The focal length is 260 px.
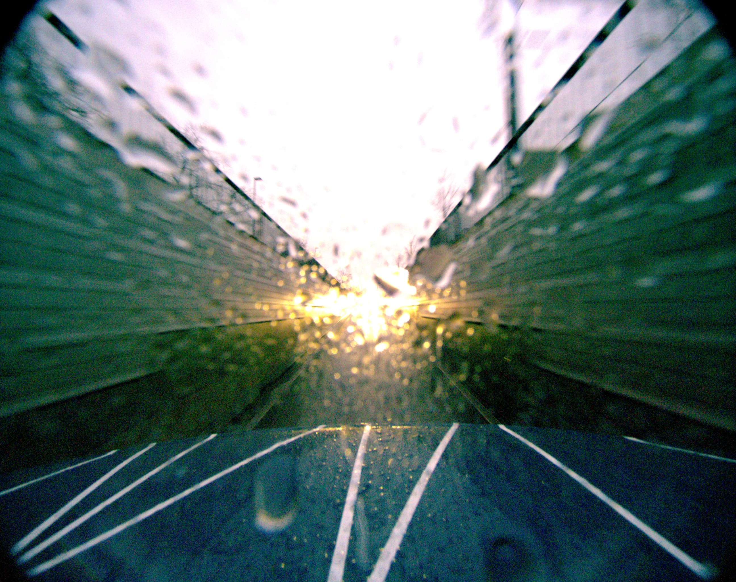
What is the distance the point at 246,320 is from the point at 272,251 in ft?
9.51

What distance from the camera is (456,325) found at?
6.20 meters

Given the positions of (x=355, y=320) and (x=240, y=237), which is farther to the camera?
(x=355, y=320)

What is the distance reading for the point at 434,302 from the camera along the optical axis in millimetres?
8505

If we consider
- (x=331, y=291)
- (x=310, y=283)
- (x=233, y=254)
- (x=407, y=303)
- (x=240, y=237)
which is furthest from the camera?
(x=331, y=291)

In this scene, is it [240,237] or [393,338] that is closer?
[240,237]

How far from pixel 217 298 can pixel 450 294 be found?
531 centimetres

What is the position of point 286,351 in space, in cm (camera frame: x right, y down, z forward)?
(-234, 164, 732)

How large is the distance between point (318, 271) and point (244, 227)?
9.04 meters

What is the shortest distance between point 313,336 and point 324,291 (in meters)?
5.74

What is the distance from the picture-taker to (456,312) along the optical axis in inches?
246

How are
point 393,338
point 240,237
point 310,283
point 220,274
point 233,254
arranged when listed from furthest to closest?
point 310,283 → point 393,338 → point 240,237 → point 233,254 → point 220,274

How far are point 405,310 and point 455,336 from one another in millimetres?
9049

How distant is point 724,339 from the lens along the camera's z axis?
1.50 metres

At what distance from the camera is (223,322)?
4797 millimetres

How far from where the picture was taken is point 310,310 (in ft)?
38.7

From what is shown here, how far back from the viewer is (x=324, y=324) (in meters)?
13.3

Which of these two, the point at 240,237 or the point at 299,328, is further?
the point at 299,328

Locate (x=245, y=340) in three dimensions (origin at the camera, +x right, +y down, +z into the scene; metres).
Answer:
(-2.66, 0.98, 5.53)

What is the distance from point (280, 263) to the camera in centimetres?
815

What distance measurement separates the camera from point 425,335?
940 centimetres

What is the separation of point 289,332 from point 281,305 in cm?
116

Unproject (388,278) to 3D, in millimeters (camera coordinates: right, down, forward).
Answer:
(3829, -3057, 52700)
